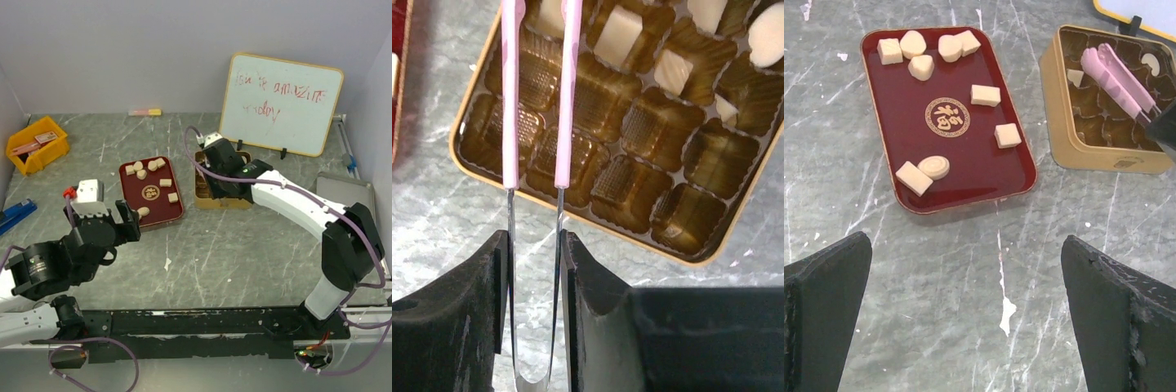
Ignoring sideways offset, the gold tin at column 728, row 220 is ahead of the fingertips along the gripper's axis by 5 cm.
The left/right gap between the gripper fingers and the gold tin at column 728, row 220 measures 12 cm to the right.
